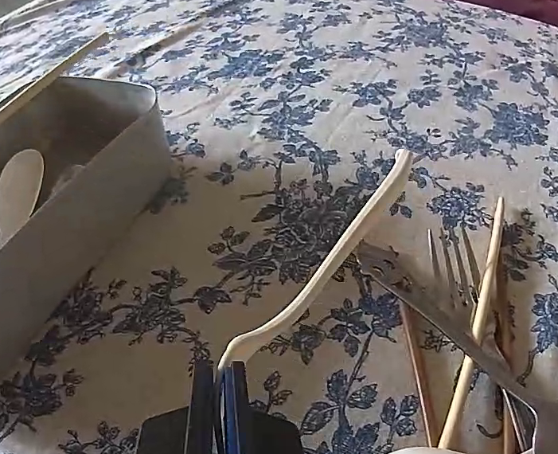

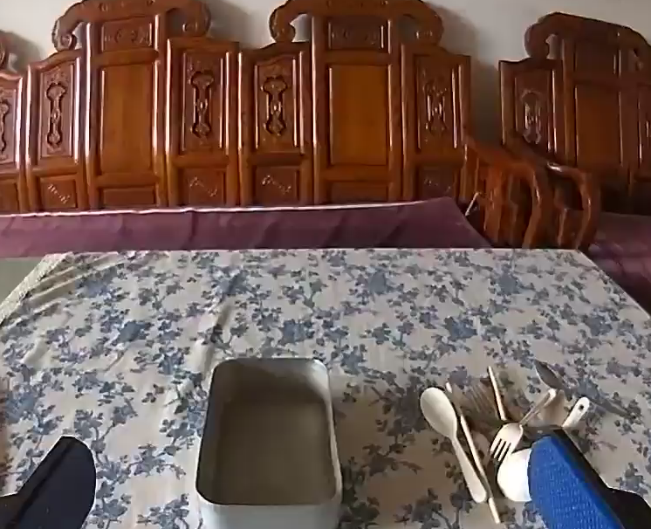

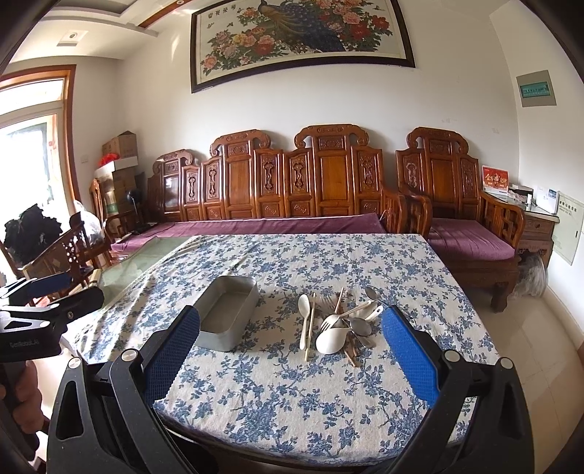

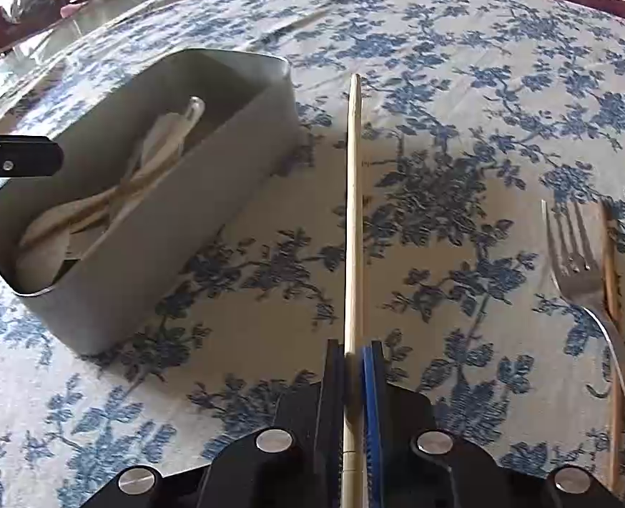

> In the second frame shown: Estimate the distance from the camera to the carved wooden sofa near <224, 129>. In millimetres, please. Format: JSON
{"value_mm": 1543}
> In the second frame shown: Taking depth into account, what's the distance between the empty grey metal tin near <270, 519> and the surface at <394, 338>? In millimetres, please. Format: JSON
{"value_mm": 366}
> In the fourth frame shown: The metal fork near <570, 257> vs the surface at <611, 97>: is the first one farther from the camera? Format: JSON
{"value": false}
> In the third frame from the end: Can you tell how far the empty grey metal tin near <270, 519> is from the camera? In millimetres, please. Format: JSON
{"value_mm": 389}
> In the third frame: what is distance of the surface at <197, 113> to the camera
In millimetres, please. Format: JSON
{"value_mm": 1565}
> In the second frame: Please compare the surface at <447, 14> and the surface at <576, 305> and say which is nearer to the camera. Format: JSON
{"value": "surface at <576, 305>"}
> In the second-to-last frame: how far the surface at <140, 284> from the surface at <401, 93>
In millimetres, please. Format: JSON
{"value_mm": 1880}
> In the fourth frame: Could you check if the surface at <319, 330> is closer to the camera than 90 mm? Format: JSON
{"value": false}
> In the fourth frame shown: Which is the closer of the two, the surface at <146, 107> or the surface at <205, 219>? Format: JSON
{"value": "surface at <205, 219>"}
